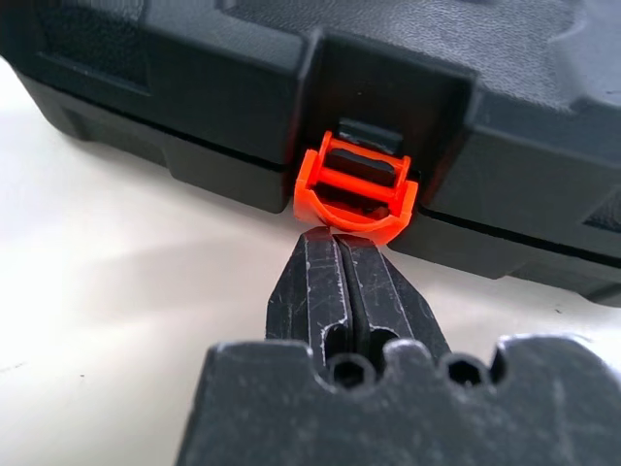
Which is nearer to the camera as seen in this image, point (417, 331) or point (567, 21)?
point (417, 331)

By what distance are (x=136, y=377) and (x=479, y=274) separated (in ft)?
0.34

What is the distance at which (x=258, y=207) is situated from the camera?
126 mm

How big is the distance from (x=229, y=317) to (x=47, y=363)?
48 millimetres

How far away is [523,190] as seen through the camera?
0.09m

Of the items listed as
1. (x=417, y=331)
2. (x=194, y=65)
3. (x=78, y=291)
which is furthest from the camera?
(x=78, y=291)

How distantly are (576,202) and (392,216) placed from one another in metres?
0.04

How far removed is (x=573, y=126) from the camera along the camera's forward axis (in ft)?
0.25

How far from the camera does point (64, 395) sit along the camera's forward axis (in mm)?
95

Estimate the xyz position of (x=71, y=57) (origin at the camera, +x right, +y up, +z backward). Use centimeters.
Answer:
(-6.0, 4.3, -9.6)

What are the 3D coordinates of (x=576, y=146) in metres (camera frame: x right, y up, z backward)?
(0.054, 0.017, -0.076)

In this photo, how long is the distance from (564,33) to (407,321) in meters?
0.08

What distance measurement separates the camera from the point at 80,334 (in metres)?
0.10

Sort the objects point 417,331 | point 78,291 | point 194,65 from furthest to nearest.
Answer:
point 78,291
point 194,65
point 417,331

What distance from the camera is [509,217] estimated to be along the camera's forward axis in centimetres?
9.5

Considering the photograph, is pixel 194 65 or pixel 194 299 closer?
pixel 194 65

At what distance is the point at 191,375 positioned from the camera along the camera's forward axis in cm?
10.2

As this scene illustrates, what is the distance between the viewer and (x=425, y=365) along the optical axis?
49mm

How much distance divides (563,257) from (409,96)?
6.1 centimetres

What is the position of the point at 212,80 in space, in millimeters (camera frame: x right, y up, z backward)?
(-21, 33, -84)

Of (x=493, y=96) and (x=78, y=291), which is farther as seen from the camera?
(x=78, y=291)

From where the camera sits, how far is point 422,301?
0.07 metres

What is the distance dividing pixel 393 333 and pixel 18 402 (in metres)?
0.09
